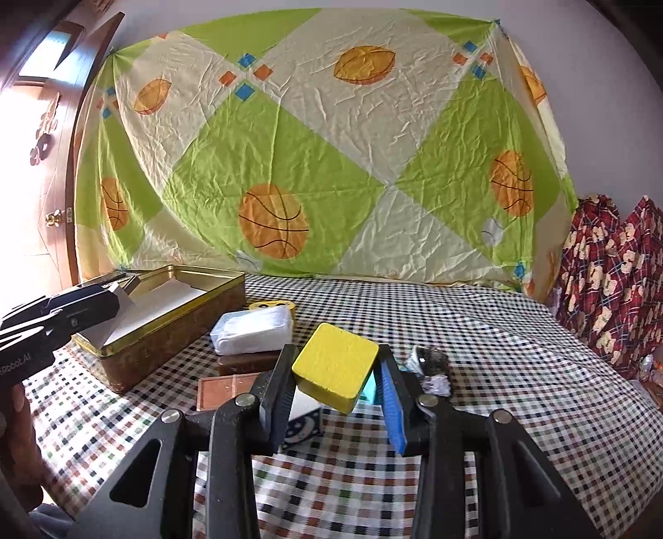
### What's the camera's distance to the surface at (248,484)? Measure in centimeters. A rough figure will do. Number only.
5

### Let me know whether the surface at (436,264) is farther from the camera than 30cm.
Yes

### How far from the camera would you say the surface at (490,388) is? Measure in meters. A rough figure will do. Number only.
0.21

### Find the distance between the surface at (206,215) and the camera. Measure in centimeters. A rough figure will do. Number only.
51

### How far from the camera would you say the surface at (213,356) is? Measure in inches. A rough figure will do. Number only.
10

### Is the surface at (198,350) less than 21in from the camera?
Yes

